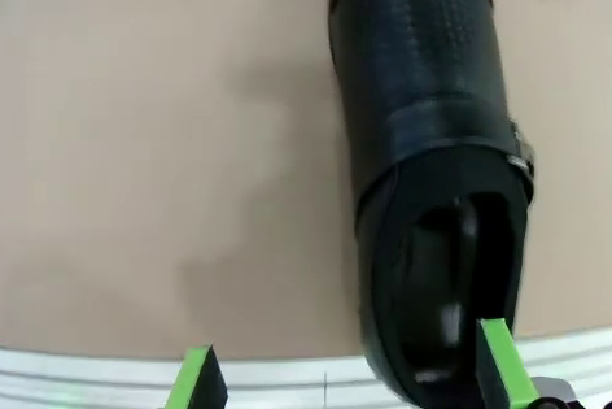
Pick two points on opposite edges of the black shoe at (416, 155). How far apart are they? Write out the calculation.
Physical size ≈ 7.0 cm
Edge pixels: (352, 163), (523, 143)
Size in pixels = √((523 - 352)² + (163 - 143)²) = 172 px
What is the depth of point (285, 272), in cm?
25.4
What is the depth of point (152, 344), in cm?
25.1
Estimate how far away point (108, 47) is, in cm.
21.3
